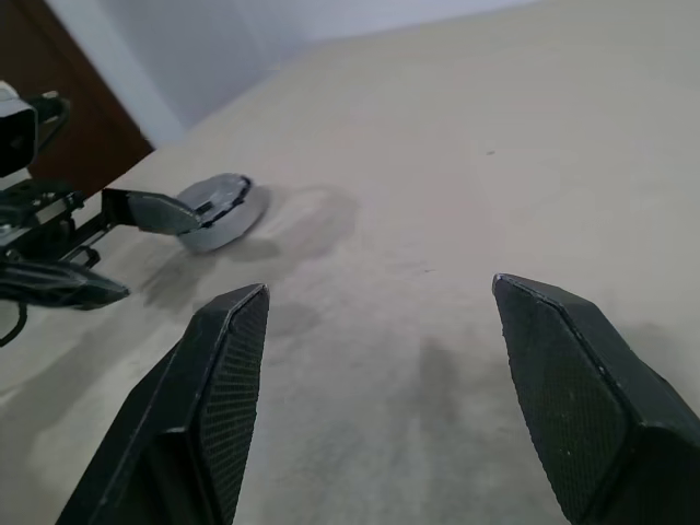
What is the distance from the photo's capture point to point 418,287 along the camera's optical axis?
0.26 metres

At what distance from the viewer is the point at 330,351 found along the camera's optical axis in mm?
249

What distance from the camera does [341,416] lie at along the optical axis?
21.6 cm

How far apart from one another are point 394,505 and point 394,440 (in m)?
0.03

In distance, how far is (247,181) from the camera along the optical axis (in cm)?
39.8

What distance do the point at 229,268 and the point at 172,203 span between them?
93mm

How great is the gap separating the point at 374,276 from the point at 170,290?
0.20 m

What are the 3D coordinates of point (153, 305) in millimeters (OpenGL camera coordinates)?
(-163, -37, -367)

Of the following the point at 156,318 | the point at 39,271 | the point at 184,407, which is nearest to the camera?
the point at 184,407

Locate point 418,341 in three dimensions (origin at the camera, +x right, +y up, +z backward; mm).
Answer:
(39, -42, -229)

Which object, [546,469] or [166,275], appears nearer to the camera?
[546,469]

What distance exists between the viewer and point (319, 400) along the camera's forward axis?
22.8cm

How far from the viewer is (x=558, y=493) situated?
2.88 inches

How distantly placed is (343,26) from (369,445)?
0.89 m

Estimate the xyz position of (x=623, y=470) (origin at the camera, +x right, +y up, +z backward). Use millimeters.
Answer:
(39, -29, -60)

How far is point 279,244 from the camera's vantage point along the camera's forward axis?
0.36 m

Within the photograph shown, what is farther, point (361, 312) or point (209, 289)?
point (209, 289)

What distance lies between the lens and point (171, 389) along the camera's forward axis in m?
0.07

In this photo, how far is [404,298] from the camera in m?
0.26

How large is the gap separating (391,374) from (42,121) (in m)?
0.26

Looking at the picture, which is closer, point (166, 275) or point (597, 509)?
point (597, 509)

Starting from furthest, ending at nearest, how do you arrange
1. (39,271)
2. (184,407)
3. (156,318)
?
(156,318)
(39,271)
(184,407)
